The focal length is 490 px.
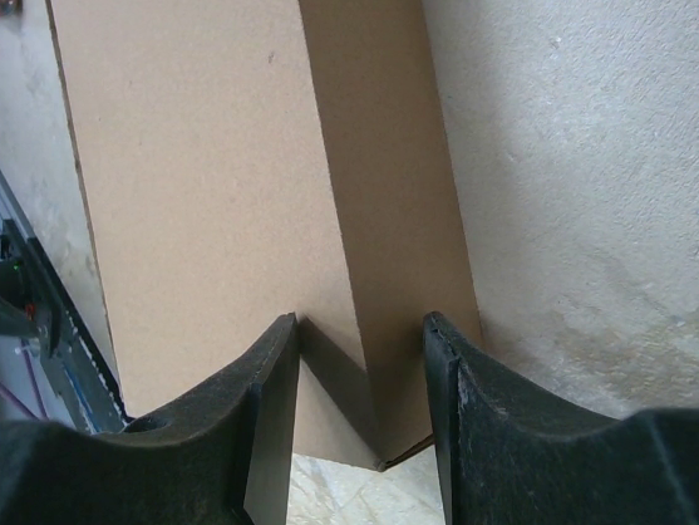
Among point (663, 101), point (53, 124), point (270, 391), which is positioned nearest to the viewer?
point (270, 391)

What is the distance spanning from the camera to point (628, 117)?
0.132 m

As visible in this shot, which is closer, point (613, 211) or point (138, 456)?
point (138, 456)

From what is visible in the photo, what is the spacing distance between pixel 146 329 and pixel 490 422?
0.191m

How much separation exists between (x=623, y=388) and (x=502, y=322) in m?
0.042

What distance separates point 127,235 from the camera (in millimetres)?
225

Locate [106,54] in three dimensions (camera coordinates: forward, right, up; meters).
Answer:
(0.216, -0.105, 0.090)

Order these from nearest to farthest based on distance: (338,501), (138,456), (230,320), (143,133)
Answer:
(138,456), (230,320), (143,133), (338,501)

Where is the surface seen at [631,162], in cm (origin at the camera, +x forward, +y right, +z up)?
(13.3, 7.8, 2.8)

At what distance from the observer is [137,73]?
19.8cm

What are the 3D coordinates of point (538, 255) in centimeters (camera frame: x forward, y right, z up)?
(15.5, 6.1, 0.2)

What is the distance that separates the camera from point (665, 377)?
133 mm

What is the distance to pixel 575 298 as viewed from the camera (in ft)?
0.487

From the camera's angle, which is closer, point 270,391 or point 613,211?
point 270,391

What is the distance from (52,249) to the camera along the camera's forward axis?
54.9 centimetres

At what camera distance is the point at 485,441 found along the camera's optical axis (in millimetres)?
68

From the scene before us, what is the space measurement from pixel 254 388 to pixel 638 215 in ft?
0.370

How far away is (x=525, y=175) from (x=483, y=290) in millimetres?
42

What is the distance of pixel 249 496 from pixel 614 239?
121 millimetres

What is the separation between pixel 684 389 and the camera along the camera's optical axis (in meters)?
0.129

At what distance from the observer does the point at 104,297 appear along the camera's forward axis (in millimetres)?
255

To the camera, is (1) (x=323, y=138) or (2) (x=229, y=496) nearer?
(2) (x=229, y=496)

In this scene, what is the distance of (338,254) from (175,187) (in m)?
0.088
